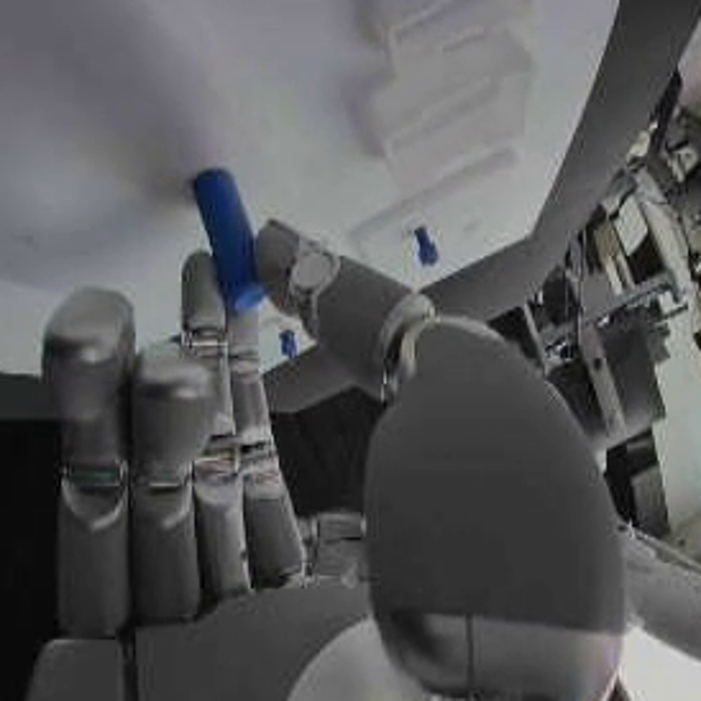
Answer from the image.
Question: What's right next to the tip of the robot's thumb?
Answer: a blue cylindrical piece

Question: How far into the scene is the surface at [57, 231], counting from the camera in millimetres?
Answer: about 103 millimetres

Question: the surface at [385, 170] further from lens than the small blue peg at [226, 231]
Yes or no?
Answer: yes

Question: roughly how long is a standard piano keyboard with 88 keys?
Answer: about 1.2 m

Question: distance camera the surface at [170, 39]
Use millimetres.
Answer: about 75 millimetres

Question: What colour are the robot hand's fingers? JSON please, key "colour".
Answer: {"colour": "grey"}

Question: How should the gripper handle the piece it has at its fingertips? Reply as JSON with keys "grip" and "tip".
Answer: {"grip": "light pinch between thumb and fingertips", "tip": "keep the thumb opposite the fingers so it doesn't roll or slip out"}

